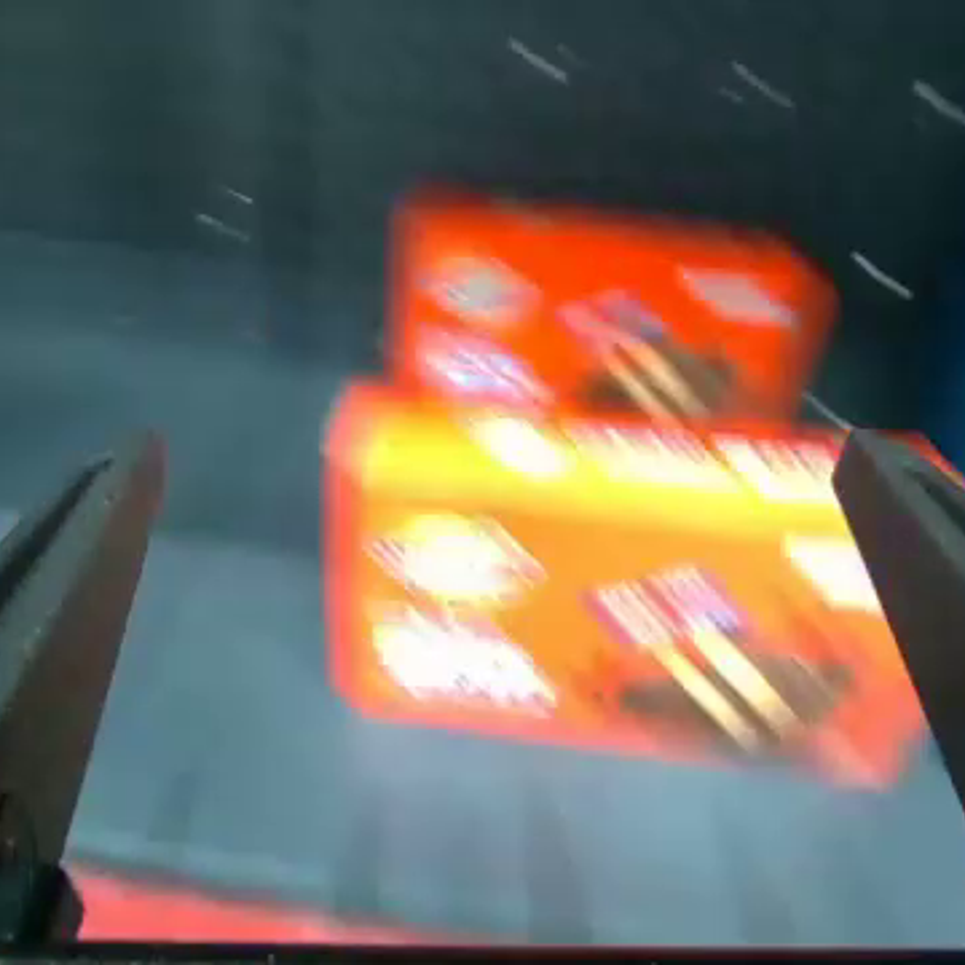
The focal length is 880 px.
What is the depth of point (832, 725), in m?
0.282
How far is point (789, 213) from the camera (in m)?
0.431
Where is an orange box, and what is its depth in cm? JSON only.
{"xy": [569, 309], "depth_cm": 42.8}
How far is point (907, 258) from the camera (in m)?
0.440
